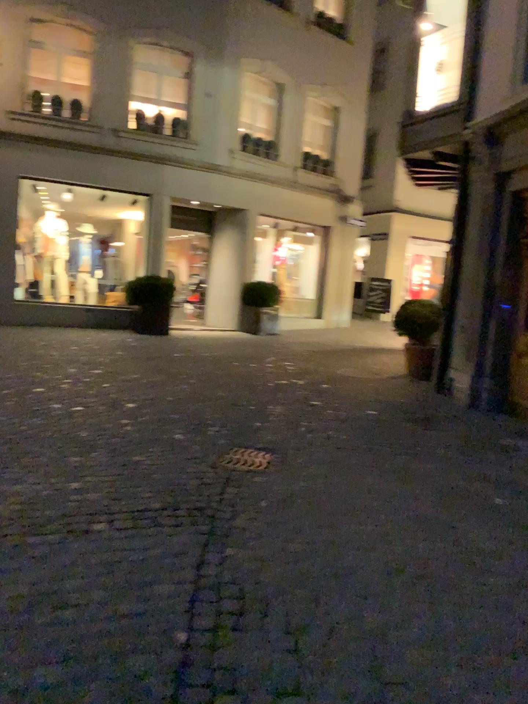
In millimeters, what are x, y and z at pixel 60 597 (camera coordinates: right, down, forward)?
(-802, 1000, 2311)

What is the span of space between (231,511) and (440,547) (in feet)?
3.78

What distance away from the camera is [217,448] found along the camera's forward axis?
4.56 metres

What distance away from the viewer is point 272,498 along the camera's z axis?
361 centimetres

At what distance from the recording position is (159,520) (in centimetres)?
314

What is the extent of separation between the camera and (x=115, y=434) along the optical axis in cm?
459

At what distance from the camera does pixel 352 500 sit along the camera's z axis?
362 cm

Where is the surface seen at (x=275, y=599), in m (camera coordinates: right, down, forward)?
(0.05, 1.07, 2.44)

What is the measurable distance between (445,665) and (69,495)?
7.15 ft

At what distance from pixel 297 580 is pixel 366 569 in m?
0.36

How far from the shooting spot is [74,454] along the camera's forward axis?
13.2ft

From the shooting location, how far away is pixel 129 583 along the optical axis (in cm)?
248

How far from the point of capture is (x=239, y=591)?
2.50 meters

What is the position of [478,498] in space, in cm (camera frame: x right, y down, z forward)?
(139, 99, 376)

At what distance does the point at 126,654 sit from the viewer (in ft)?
6.64

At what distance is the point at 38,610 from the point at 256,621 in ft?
2.72
